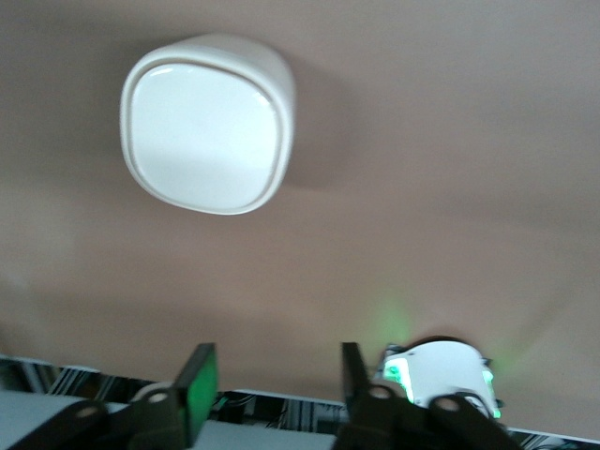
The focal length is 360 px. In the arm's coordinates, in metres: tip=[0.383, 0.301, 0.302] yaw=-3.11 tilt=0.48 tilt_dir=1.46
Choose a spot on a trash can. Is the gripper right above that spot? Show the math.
Trash can: pixel (206, 122)
Spot straight below the gripper: (313, 120)
Gap right in the picture ≈ -0.074 m
Gap up in the picture ≈ 0.044 m
Picture right, in the arm's axes = (cos(yaw), sin(yaw)) = (cos(-3.11), sin(-3.11)) = (-1.000, -0.032)
Picture up, in the arm's axes = (-sin(yaw), cos(yaw)) = (0.032, -1.000)
Move = gap right × picture right + gap up × picture up = -0.074 × (-1.000, -0.032) + 0.044 × (0.032, -1.000) = (0.075, -0.042) m
Goal = tip + move = (0.383, 0.301) + (0.075, -0.042) = (0.458, 0.259) m
Distance to move = √(0.075² + (-0.042)²) = 0.086 m
Lined up (within 0.02 m)? 0.086 ≥ 0.02, so no
